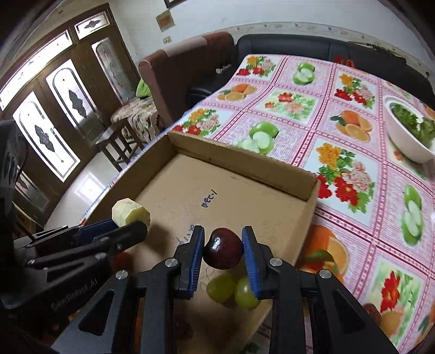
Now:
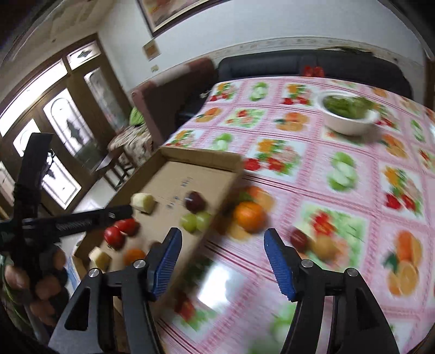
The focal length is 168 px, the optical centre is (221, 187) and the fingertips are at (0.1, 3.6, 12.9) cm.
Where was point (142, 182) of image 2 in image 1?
[140, 183]
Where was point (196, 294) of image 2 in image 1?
out of view
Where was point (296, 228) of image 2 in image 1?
[369, 301]
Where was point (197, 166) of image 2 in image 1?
[227, 171]
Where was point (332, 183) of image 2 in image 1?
[404, 230]
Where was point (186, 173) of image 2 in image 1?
[207, 181]
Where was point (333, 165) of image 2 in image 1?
[405, 203]
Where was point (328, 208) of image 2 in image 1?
[399, 270]
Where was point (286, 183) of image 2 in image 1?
[360, 226]
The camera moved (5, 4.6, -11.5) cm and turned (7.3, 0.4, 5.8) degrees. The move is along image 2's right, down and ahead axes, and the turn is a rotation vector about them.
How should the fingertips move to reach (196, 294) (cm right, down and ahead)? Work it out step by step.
Same point in image 1: out of view, so can't triangulate
Estimated depth ≈ 16.2 cm
Right of the camera ≈ -2.9 cm
Down from the camera ≈ 12.2 cm
Offset = (right, down, depth) − fingertips = (-2.9, 12.2, 16.2) − (0.1, 3.6, 12.9) = (-3.0, 8.6, 3.3) cm
If I closed now, would that point be between the fingertips? no
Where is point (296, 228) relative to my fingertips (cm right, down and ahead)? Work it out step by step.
Same point in image 1: (369, 301)
Lens distortion: too large to triangulate
Estimated depth ≈ 17.0 cm
Right of the camera ≈ 8.3 cm
Down from the camera ≈ 4.6 cm
Offset = (right, down, depth) − fingertips = (8.3, 4.6, 17.0) − (0.1, 3.6, 12.9) = (8.2, 1.0, 4.1) cm
If I closed now, would that point be between the fingertips? no
